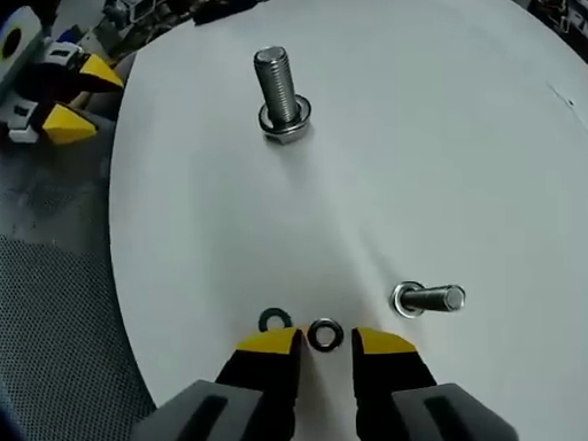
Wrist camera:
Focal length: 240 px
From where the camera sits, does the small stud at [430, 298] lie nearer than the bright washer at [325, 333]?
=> yes
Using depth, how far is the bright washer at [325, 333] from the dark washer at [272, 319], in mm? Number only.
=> 31
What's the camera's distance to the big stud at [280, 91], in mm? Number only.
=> 129
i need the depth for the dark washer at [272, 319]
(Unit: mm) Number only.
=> 131
